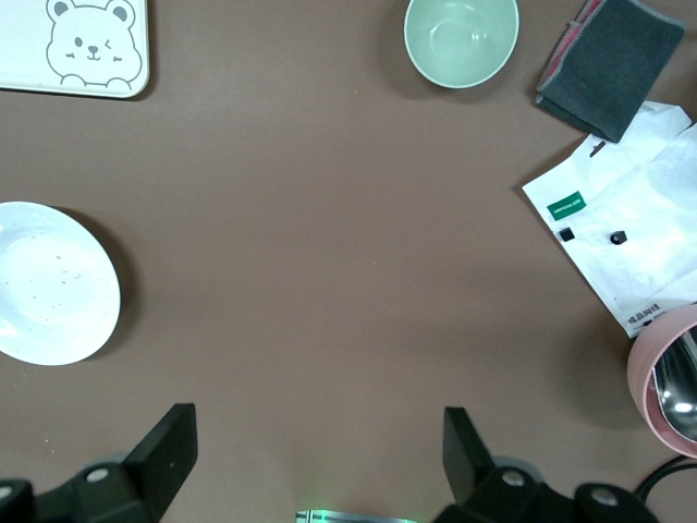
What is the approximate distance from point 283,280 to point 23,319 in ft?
1.225

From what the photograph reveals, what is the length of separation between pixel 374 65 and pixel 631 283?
17.08 inches

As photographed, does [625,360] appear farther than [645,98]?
Yes

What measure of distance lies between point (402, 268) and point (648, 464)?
47.9 centimetres

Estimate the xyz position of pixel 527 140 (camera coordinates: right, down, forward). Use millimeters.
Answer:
(217, -152, 517)

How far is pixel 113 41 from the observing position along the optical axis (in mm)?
503

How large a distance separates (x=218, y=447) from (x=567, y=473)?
531 millimetres

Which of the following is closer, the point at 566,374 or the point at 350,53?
the point at 350,53

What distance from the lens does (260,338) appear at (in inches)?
23.35

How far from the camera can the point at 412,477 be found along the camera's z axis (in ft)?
2.103

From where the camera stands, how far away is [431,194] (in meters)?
0.537

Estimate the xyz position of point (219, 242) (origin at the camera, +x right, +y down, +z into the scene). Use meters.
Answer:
(-0.176, -0.028, 0.561)

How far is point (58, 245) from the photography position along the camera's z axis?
1.846ft

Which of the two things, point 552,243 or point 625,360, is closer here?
point 552,243

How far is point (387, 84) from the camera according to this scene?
19.98 inches

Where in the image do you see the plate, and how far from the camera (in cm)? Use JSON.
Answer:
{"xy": [54, 286], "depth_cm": 57.8}

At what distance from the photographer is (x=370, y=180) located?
0.535 meters

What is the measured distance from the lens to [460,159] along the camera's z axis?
52.5 centimetres
